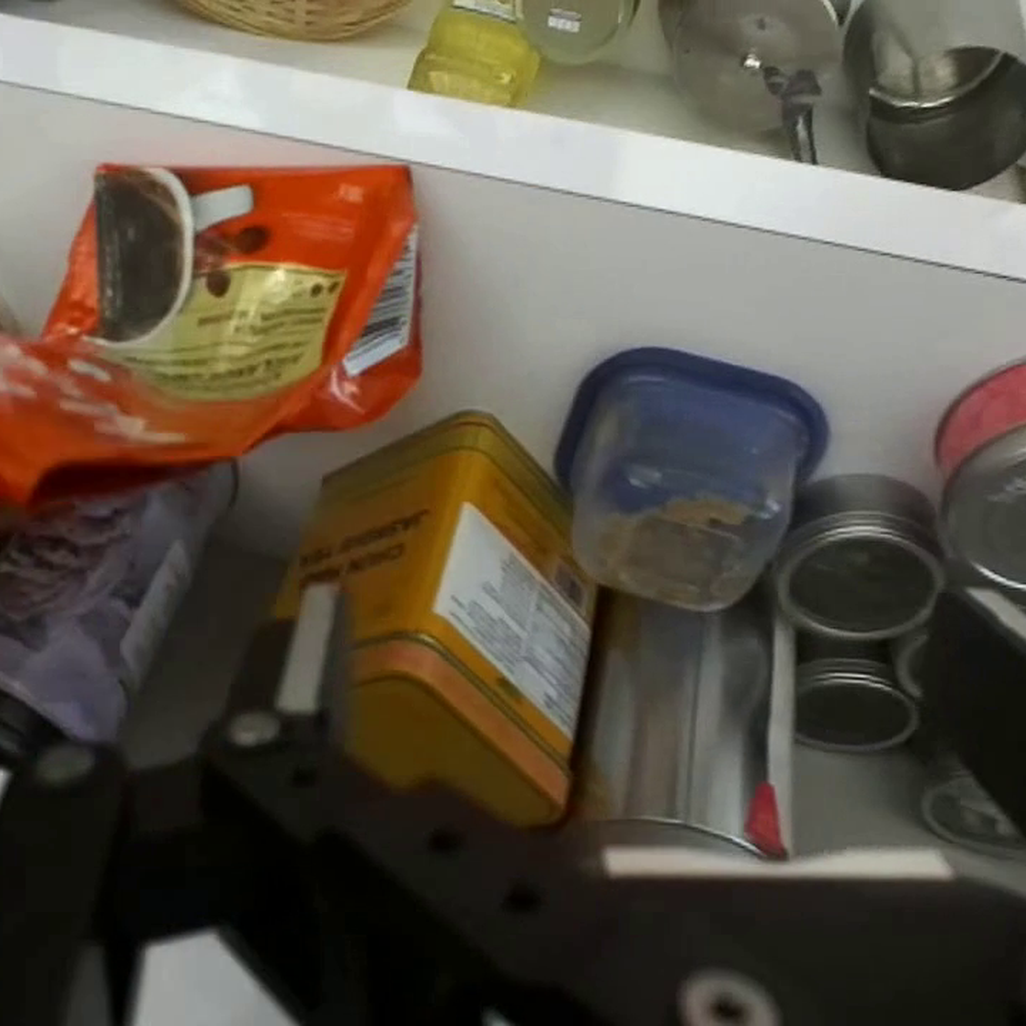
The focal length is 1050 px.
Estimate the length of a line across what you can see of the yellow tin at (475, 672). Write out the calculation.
Real size ≈ 14.1 cm
Edges: (366, 455), (550, 822)
Size in the image = √((550 - 366)² + (822 - 455)²) = 411 px
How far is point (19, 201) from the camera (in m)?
0.335
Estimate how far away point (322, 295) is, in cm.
27.8
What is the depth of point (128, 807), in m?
0.104
